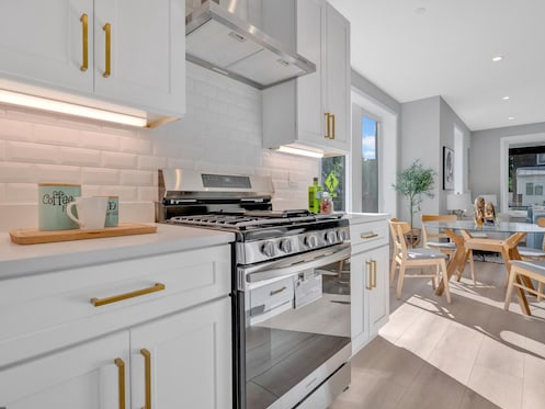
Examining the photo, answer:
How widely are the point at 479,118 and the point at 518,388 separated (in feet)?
21.9

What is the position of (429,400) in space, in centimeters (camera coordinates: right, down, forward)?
(80, 100, 164)

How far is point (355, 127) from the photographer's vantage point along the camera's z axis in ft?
14.3

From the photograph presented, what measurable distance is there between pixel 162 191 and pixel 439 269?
9.58ft

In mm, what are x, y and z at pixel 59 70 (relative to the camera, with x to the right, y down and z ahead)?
(-693, -437, 1059)

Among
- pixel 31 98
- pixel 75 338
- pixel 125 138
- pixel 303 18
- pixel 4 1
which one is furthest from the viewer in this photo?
pixel 303 18

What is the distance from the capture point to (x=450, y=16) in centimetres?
289

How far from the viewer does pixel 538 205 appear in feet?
24.1

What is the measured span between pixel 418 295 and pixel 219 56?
9.53 feet

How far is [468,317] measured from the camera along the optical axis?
2.70m

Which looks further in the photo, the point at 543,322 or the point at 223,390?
the point at 543,322

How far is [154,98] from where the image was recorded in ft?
4.29

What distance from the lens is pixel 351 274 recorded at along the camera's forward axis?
6.31 feet

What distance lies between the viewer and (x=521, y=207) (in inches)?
300

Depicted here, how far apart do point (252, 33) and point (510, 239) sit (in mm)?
3107

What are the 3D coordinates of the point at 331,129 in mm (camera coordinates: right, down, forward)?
(443, -555, 2369)

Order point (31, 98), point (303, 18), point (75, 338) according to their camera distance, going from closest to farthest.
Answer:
point (75, 338), point (31, 98), point (303, 18)

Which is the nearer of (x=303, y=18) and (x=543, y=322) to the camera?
(x=303, y=18)

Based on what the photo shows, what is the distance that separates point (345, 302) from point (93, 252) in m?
1.33

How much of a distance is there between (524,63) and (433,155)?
1.72 metres

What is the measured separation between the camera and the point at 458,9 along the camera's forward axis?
2763mm

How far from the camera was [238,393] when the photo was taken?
3.92 ft
